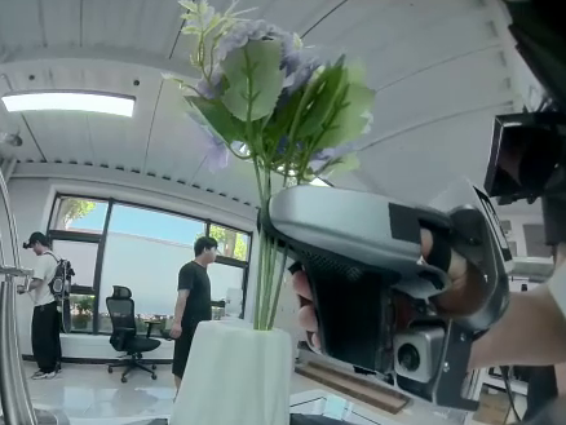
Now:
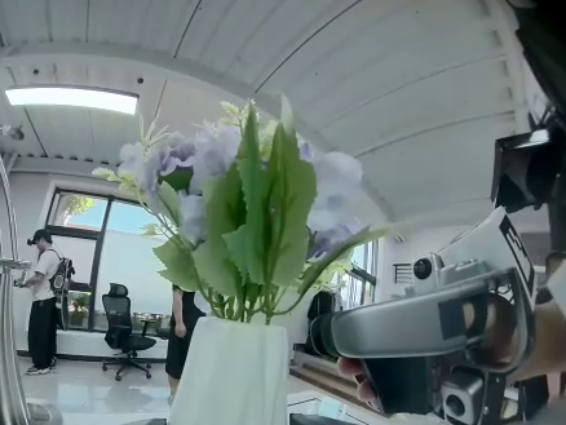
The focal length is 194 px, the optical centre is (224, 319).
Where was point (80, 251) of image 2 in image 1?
[83, 254]
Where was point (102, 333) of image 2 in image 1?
[107, 336]
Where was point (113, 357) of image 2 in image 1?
[118, 359]
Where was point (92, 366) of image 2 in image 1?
[97, 368]
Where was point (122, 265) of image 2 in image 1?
[124, 267]
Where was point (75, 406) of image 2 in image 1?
[81, 409]
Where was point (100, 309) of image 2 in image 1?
[104, 311]
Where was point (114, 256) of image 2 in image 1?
[116, 258]
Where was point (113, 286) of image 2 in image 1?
[116, 288]
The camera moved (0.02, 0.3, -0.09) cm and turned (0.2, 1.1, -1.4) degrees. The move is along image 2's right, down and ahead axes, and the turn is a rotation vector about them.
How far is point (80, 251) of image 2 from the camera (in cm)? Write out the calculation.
Same point in image 1: (83, 254)
Lens distortion: too large to triangulate
Depth by eye ≈ 247.9 cm
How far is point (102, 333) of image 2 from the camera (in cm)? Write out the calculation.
Same point in image 1: (107, 336)
Lens distortion: too large to triangulate
Depth by eye ≈ 266.8 cm
